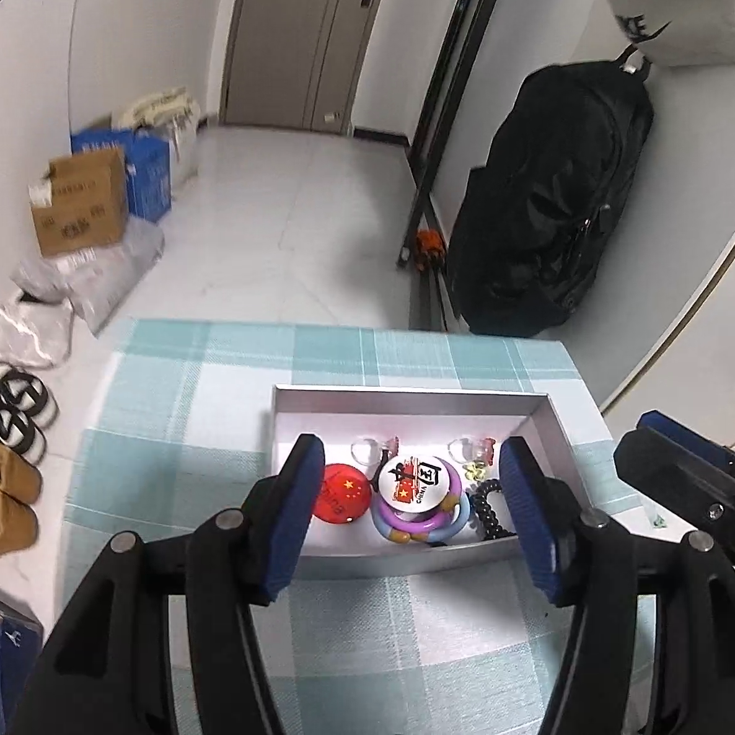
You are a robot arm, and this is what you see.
Operator: Could you estimate how far the white round badge @ [411, 484] is from the camera, in cm? Answer in JSON.
Robot: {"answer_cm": 21.7}
Operator: How much distance separates the camera from the red round badge @ [346, 492], in cm? Answer in JSON.
Robot: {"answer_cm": 22.5}
Operator: How wide does the white round badge @ [411, 484] measure, in cm? Answer in JSON.
Robot: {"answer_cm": 4.3}
Operator: Checking: how far is the red round badge @ [346, 492] from the white round badge @ [411, 484], in cm? Answer in JSON.
Robot: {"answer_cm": 4.3}
